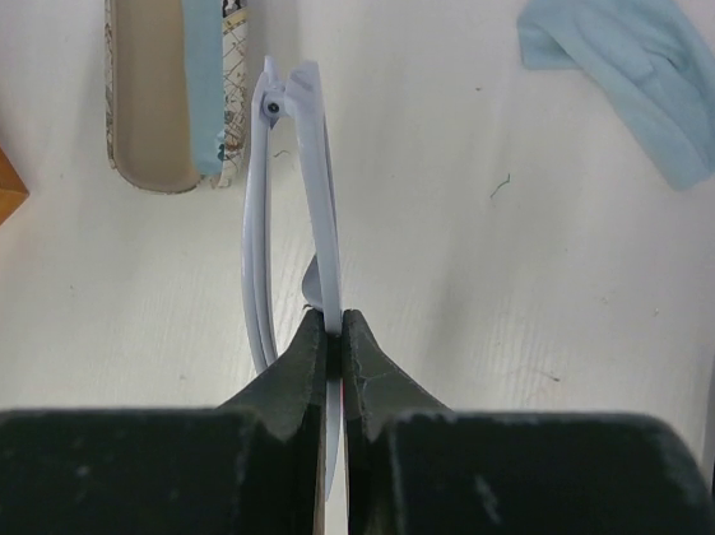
The light-blue cloth located at [636, 69] closer than 200 mm to the lens?
(A) Yes
(B) No
(B) No
Point [292, 139] closer than 700 mm to the lens?
(A) No
(B) Yes
(B) Yes
Point [370, 38] closer than 560 mm to the lens?
(A) Yes
(B) No
(A) Yes
Point [682, 103] closer than 200 mm to the lens?
(A) Yes
(B) No
(B) No
Point [275, 302] closer than 600 mm to the lens?
(A) Yes
(B) No
(A) Yes
Point [339, 56] closer than 200 mm to the lens?
(A) No
(B) Yes
(A) No
